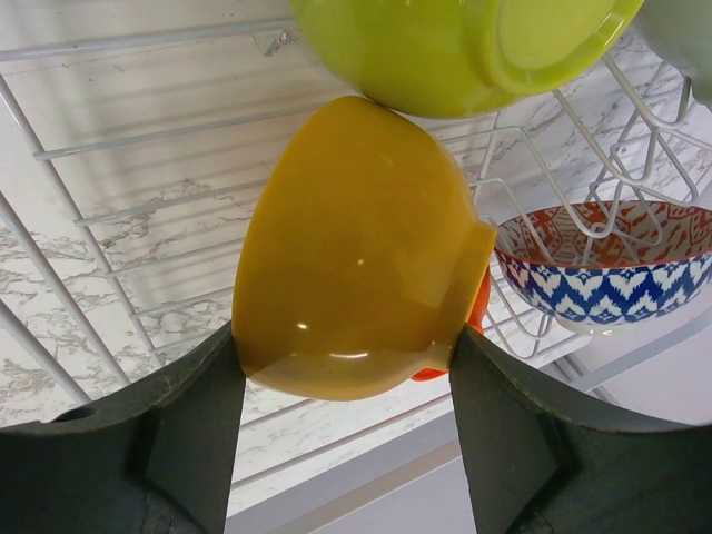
the orange bowl at (356, 256) - width ... 0.067 meters
the patterned bowl at (606, 273) z-depth ... 0.196 meters
the orange bowl at (356, 256) depth (from camera) ... 0.115 meters
